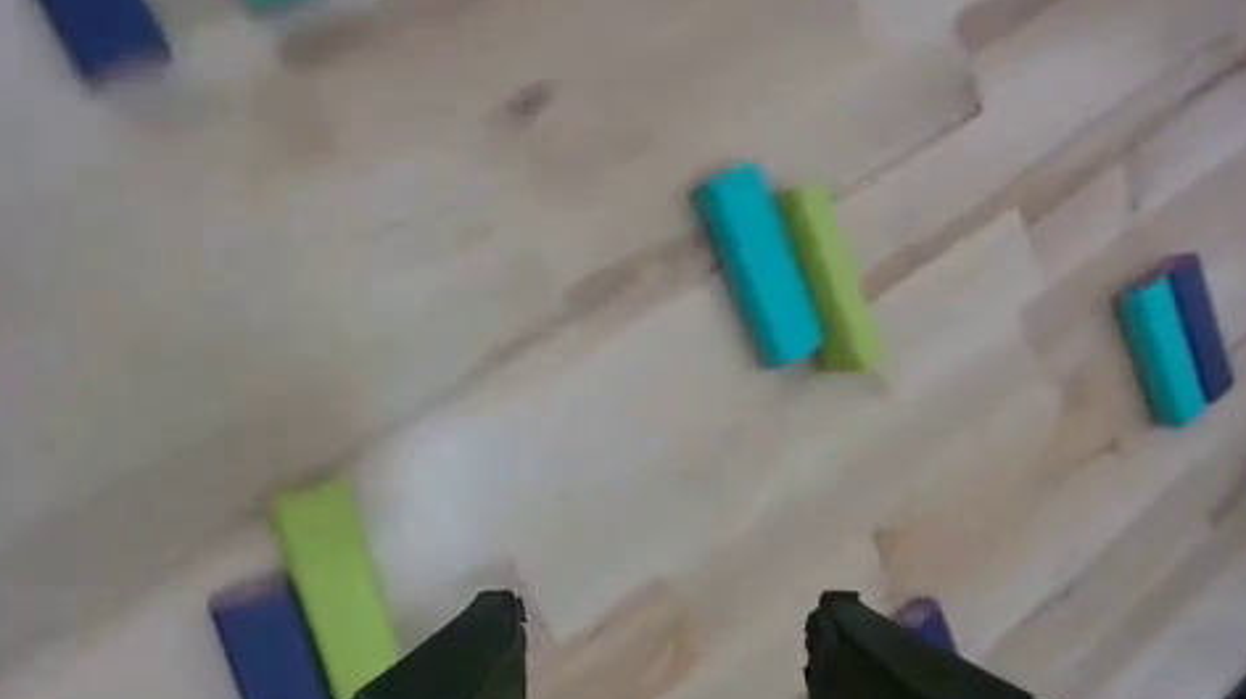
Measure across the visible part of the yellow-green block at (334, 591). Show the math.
Actual size ≈ 2.3 cm
Endpoints: (303, 601), (376, 578)
Size in pixels = sqrt((376 - 303)^2 + (601 - 578)^2) = 77 px
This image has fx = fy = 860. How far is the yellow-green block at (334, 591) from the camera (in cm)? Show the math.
Distance from the camera = focal length * actual size / size in pixels = 860 * 2.3 / 77 = 25.7 cm
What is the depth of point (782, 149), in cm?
33.5
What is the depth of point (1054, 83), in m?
0.391
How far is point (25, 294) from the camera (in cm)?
24.0
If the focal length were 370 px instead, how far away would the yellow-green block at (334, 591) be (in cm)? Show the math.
Distance from the camera = focal length * actual size / size in pixels = 370 * 2.3 / 77 = 11.1 cm
